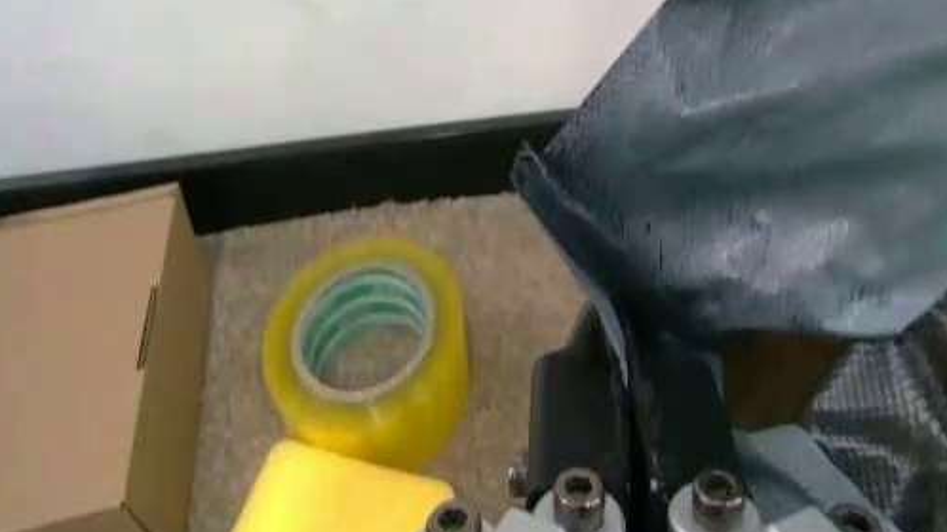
The yellow tape roll at (x=371, y=284) is approximately 0.123 meters in width.
From where the picture was taken, the yellow tape roll at (x=371, y=284) is about 0.407 meters away.
